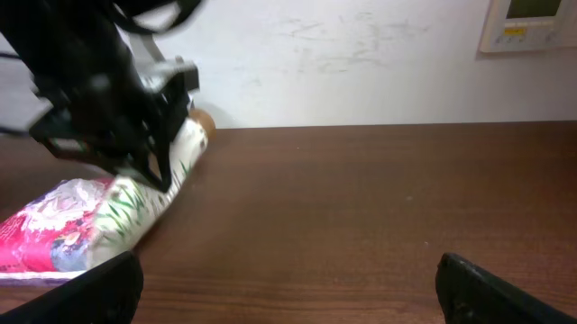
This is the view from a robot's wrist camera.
More than 30 centimetres between the camera and the spot at <522, 58>? Answer yes or no. yes
At what distance from the camera does the spot at <291, 90> appear? Reply in plain English. Around 59.4 centimetres.
Pick the farther one: the spot at <305, 133> or the spot at <45, 127>. Reply in plain English. The spot at <305, 133> is the more distant one.
What distance separates the spot at <399, 173> from the spot at <45, 127>? Reply in plain English. 43.1 centimetres
Now determine: the spot at <399, 173> or the spot at <85, 139>, which is farther from the camera? Reply in plain English. It's the spot at <399, 173>.
How far is the spot at <85, 139> from the spot at <291, 90>? Reply in plain English. Straight line: 43.7 centimetres.
